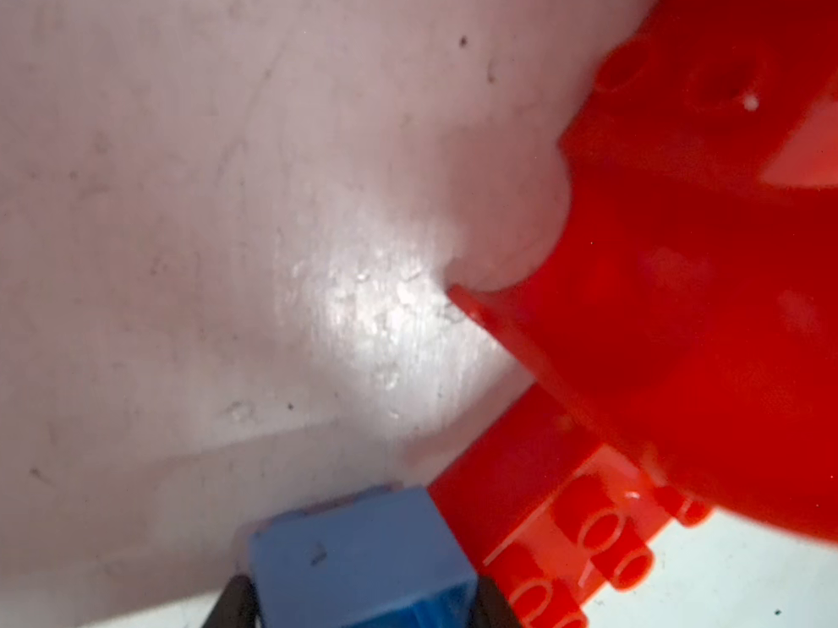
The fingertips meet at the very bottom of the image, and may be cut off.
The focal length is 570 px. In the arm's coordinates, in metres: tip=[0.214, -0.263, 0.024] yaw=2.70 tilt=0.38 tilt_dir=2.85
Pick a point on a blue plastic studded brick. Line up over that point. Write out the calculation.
Blue plastic studded brick: pixel (362, 570)
Where the gripper would land: (355, 611)
Gap right in the picture ~ 0.000 m
Gap up in the picture ~ 0.012 m
Picture right, in the arm's axes = (cos(yaw), sin(yaw)) = (cos(2.70), sin(2.70)) = (-0.904, 0.427)
Picture up, in the arm's axes = (-sin(yaw), cos(yaw)) = (-0.427, -0.904)
Move = gap right * picture right + gap up * picture up = 0.000 * (-0.904, 0.427) + 0.012 * (-0.427, -0.904) = (-0.005, -0.011) m
Goal = tip + move = (0.214, -0.263) + (-0.005, -0.011) = (0.209, -0.274) m
Length of the move = sqrt((-0.005)**2 + (-0.011)**2) = 0.012 m
Lined up to begin with (within 0.02 m)? 0.012 < 0.02, so yes
